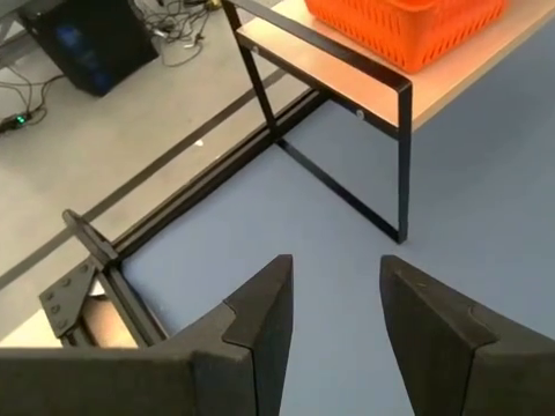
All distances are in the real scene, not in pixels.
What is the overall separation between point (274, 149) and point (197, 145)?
1.423 metres

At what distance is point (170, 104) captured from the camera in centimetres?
203.2

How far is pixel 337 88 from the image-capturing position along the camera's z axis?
0.262m

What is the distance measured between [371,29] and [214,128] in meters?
1.646

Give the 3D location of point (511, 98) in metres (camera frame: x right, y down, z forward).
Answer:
(0.265, -0.124, 0.403)

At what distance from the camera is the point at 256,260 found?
0.371m

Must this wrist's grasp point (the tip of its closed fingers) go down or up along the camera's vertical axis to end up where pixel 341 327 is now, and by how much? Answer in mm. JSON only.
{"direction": "down", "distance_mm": 81}

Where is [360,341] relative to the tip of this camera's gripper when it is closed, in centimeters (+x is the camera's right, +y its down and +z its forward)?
(5.1, 9.0, 19.4)

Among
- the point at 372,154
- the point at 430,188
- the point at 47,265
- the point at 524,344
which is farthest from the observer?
the point at 47,265

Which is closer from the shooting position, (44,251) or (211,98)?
(44,251)

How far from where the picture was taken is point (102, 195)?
5.823ft

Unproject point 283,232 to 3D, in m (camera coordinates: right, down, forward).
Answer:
(0.007, 0.025, 0.381)

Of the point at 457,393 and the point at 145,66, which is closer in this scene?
the point at 457,393

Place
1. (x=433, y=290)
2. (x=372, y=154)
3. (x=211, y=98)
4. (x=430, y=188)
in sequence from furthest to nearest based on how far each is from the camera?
(x=211, y=98) > (x=372, y=154) > (x=430, y=188) > (x=433, y=290)

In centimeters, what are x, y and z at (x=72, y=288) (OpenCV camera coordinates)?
(-20.3, 8.0, 38.4)

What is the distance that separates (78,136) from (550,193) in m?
2.229

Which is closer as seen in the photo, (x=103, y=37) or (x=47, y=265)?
(x=47, y=265)

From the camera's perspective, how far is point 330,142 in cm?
43.4

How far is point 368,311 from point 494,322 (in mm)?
263

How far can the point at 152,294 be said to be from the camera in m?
0.380

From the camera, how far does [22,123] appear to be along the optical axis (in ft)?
7.567

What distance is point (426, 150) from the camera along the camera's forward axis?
39.3 centimetres

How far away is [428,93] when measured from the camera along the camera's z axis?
0.789 feet

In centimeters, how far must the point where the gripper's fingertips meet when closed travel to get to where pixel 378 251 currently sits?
24.7

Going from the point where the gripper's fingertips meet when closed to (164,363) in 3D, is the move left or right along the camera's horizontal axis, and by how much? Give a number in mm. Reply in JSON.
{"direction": "left", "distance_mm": 28}

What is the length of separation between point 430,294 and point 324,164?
34.8cm

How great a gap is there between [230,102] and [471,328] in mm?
1956
